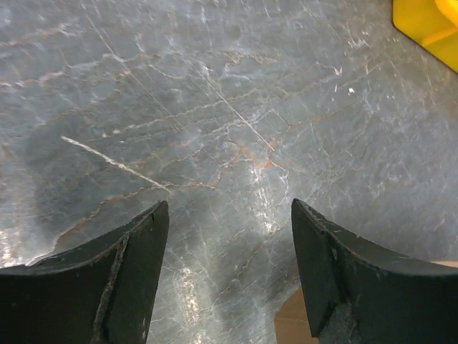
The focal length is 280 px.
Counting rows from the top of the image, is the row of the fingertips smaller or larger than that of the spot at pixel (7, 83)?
The row number is larger for the fingertips.
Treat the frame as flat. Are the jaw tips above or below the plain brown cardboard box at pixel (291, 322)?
The jaw tips appear above the plain brown cardboard box at pixel (291, 322) in the frame.
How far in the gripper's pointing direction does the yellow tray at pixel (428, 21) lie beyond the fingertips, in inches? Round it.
The yellow tray at pixel (428, 21): 10 in.
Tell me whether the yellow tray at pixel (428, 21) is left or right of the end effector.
Right, that's it.
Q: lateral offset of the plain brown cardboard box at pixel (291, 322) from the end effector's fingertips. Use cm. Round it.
4 cm to the right to line up with the plain brown cardboard box at pixel (291, 322).
